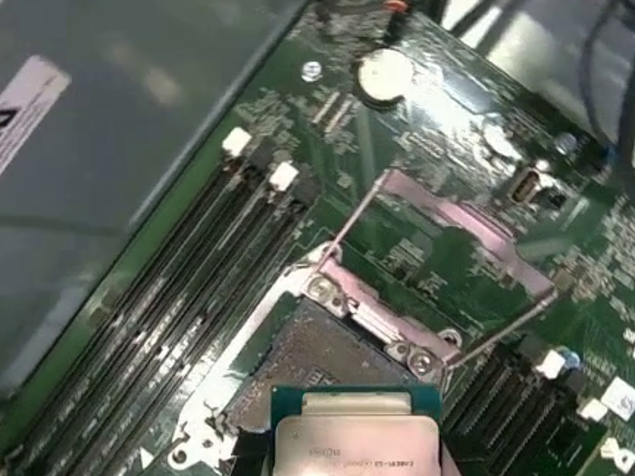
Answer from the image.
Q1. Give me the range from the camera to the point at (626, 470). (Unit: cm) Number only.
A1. 22

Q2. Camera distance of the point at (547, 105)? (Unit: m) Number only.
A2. 0.22

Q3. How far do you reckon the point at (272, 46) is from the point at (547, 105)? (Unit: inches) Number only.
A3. 4

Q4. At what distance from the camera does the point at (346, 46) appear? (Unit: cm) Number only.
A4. 22

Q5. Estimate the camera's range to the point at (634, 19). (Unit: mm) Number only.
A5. 237

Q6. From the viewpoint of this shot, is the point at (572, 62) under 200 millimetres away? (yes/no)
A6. no

